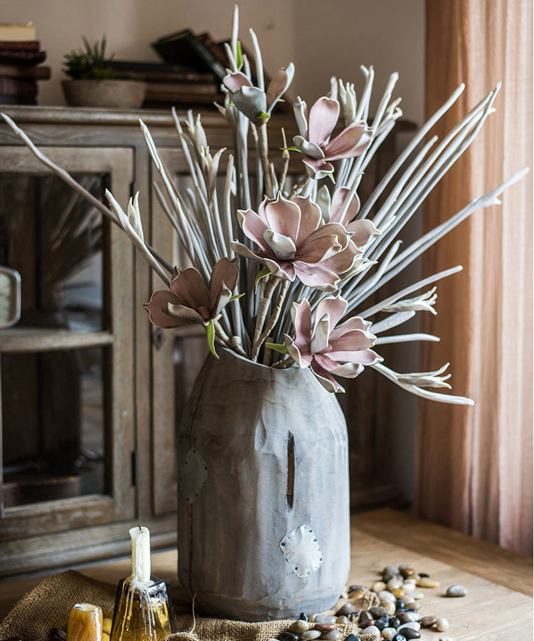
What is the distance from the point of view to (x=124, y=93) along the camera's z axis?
4.69ft

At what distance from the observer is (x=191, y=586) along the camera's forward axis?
1.10 meters

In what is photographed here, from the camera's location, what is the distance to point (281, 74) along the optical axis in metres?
1.01

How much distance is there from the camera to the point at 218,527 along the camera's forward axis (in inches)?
41.6

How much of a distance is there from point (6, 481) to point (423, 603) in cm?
74

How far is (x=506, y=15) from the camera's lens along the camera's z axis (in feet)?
4.49

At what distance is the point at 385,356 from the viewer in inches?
67.2

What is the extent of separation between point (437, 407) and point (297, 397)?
22.8 inches

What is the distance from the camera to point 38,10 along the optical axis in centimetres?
157

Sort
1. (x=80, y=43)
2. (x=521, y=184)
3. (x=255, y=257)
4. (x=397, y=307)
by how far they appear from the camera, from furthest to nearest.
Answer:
(x=80, y=43) → (x=521, y=184) → (x=397, y=307) → (x=255, y=257)

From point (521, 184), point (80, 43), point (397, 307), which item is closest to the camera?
point (397, 307)

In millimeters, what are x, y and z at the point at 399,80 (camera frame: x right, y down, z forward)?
(293, -528, 1771)

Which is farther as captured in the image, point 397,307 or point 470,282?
point 470,282

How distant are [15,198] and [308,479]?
734 mm

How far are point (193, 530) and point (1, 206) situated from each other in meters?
0.68

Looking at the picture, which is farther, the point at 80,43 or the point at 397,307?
the point at 80,43

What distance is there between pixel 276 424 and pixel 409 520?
2.13 feet

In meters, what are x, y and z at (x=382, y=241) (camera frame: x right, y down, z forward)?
(0.18, -0.12, 1.22)

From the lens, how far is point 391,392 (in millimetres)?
1734

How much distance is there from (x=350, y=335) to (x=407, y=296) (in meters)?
0.76

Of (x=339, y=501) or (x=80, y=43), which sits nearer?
(x=339, y=501)

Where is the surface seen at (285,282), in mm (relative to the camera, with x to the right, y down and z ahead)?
(24, -47, 1001)

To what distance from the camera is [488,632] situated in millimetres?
1081
